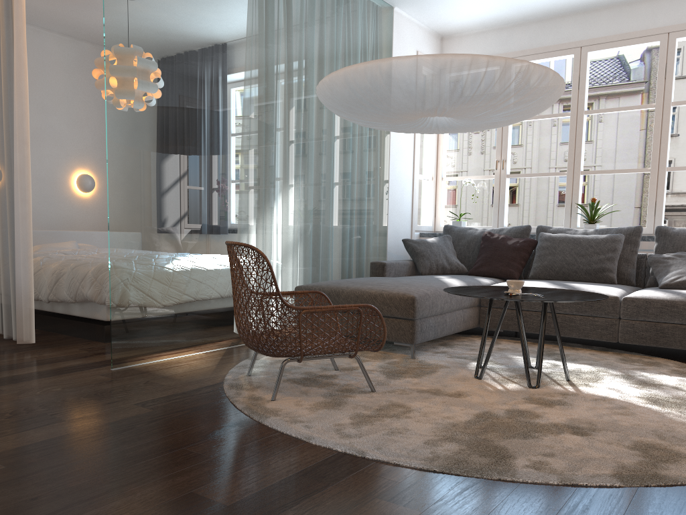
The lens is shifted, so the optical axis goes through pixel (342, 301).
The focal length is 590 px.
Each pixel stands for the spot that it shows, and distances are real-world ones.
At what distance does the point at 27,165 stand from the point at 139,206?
88 cm

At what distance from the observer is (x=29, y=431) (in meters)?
2.22

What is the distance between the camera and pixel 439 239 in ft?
17.4

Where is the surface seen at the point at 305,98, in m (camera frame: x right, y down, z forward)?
(-0.28, -1.50, 4.38)

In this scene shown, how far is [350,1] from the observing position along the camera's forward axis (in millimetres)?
4736

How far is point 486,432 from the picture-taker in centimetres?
231

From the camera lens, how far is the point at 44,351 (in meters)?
3.72

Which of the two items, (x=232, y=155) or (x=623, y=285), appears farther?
(x=623, y=285)

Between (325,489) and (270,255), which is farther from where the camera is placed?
(270,255)

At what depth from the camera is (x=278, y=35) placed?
13.5 feet

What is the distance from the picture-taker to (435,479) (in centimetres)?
185

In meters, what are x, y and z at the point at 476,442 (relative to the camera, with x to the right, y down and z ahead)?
(0.49, 0.52, 2.19)

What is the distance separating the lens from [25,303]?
12.0 feet

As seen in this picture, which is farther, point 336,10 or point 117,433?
point 336,10

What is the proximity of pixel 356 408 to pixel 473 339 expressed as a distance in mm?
2035

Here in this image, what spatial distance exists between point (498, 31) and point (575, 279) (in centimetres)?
268

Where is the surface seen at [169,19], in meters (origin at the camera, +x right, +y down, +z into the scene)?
(-0.98, -1.60, 3.37)

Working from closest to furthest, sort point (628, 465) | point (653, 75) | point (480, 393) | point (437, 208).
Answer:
point (628, 465), point (480, 393), point (437, 208), point (653, 75)

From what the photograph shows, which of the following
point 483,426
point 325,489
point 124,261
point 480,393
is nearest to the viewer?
point 325,489

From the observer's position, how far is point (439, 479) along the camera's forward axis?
1.86 metres

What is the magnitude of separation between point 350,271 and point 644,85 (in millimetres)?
58450

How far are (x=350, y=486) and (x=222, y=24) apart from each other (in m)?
3.06

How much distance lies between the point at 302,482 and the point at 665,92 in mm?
4772
